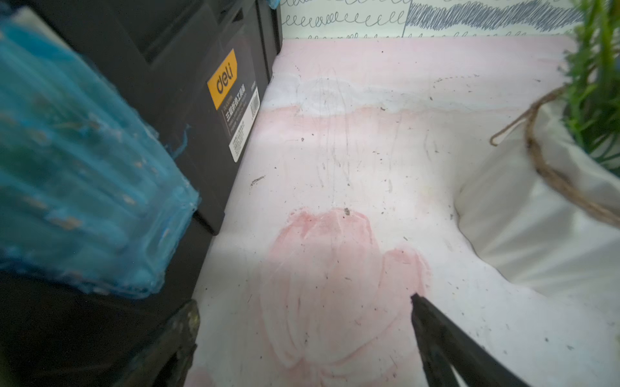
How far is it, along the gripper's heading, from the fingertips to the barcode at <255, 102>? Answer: 16.9 cm
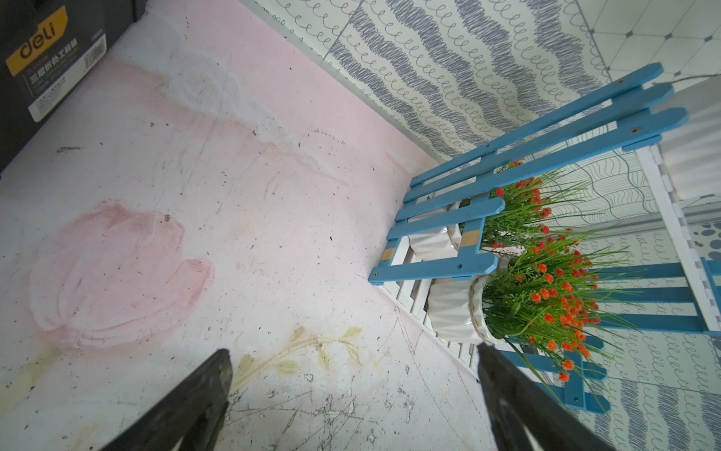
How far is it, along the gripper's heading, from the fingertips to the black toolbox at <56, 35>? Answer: 13.1 cm
